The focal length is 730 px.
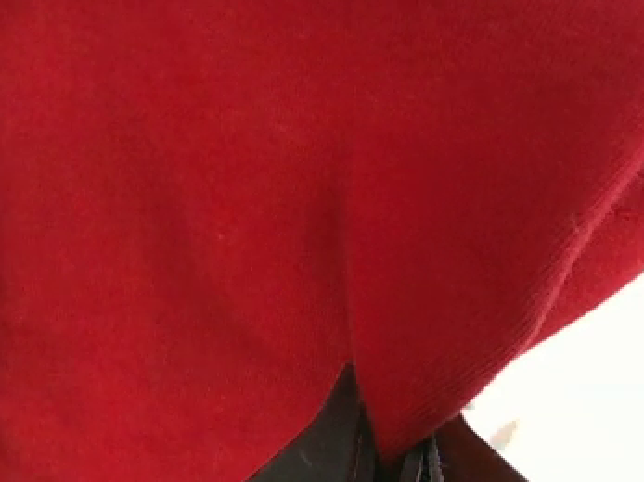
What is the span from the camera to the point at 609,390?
0.25 metres

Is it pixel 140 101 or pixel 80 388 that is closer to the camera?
pixel 140 101

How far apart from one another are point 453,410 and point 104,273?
98 millimetres

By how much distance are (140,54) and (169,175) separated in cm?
2.5

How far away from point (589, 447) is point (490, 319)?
182 millimetres

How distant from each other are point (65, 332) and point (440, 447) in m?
0.11

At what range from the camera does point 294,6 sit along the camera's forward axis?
135 mm

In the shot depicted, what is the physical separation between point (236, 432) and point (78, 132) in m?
0.07

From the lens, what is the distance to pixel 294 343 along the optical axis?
0.16 metres

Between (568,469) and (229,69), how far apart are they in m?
0.20

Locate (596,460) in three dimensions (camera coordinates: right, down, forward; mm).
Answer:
(105, 84, 265)

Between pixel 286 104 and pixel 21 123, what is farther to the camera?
pixel 21 123

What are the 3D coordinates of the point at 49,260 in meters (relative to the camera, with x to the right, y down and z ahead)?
(-0.061, 0.005, 0.173)

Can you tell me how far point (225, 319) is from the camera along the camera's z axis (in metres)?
0.16

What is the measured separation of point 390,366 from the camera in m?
0.11

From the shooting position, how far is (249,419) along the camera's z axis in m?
0.17

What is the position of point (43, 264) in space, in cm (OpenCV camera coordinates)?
(-6.3, 0.6, 17.3)

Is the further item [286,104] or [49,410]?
[49,410]

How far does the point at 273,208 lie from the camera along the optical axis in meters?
0.15

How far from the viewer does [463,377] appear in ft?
0.34

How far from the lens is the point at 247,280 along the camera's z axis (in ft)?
0.52
